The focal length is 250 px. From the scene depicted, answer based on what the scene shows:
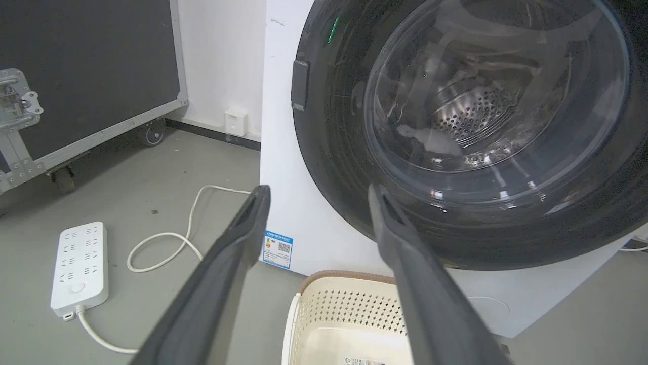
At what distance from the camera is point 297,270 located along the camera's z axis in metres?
0.583

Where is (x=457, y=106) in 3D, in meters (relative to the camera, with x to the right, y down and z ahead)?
(0.200, -0.105, 0.360)

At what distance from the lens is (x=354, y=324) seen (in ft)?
1.706

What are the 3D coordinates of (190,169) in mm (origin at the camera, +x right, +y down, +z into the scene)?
(-504, -29, 936)

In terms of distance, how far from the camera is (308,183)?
444mm

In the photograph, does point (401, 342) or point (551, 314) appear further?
point (551, 314)

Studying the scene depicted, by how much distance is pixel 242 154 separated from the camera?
1075mm

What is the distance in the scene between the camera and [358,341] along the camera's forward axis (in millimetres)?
501

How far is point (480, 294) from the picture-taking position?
47.5 centimetres

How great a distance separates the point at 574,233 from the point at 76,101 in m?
1.108

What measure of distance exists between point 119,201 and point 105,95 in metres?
0.326

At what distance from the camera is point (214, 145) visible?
43.52 inches

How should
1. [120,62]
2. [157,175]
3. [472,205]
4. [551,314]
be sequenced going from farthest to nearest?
[157,175], [120,62], [551,314], [472,205]

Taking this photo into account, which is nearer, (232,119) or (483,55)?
(483,55)

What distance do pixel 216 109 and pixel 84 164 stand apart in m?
0.518

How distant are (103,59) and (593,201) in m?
1.118

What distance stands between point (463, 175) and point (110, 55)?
976 mm

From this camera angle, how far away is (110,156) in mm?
933

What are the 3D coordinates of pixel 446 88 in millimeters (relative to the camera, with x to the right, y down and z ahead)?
(180, -128, 350)

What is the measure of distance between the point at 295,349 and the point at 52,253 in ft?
2.116

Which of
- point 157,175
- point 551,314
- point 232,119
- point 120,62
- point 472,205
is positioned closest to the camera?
point 472,205

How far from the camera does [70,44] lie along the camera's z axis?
0.589 m

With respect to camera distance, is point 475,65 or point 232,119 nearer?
point 475,65
